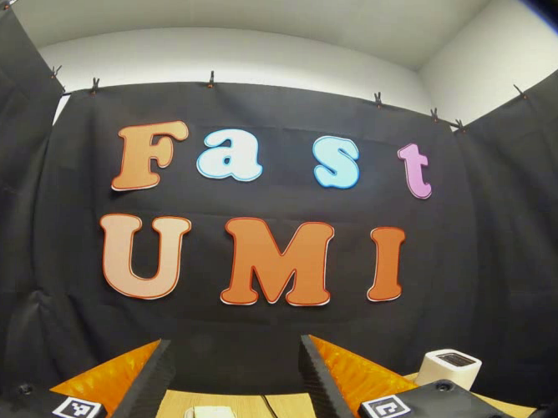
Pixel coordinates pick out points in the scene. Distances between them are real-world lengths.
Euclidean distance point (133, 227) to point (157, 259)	6 inches.
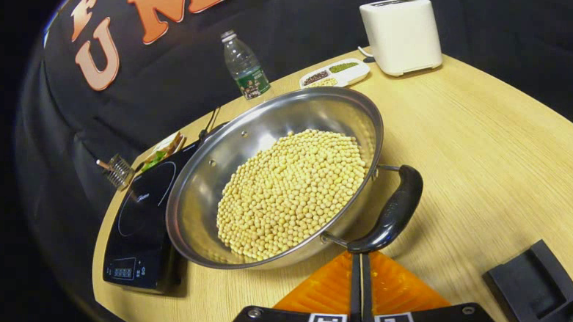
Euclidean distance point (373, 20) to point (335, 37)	14 inches.
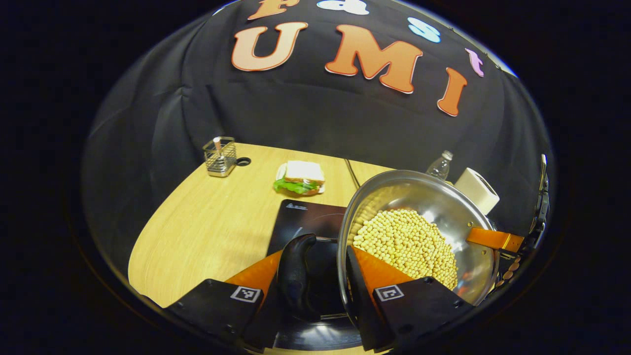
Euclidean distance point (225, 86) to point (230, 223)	26 inches.
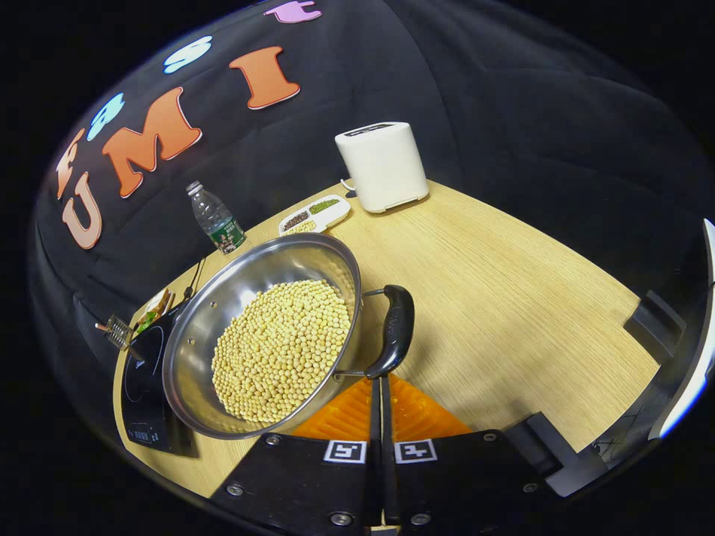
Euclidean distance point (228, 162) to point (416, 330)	26 inches.
